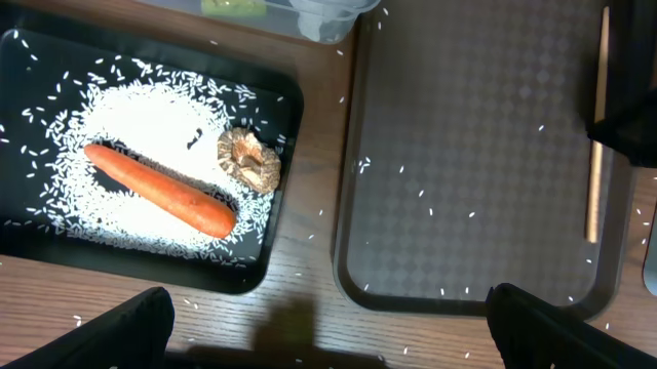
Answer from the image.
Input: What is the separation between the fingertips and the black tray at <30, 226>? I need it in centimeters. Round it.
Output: around 32 centimeters
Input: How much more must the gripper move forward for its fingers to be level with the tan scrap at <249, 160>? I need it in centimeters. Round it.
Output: around 20 centimeters
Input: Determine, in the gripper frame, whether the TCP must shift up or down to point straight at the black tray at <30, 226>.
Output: down
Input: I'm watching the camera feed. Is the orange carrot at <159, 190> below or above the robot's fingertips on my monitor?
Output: above
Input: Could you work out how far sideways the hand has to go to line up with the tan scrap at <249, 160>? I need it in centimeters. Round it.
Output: 7 centimeters to the left
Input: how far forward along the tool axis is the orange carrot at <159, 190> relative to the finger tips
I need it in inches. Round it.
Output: around 7 inches
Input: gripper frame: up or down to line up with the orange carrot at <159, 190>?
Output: down
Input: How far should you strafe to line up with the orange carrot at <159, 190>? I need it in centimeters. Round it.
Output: 14 centimeters to the left
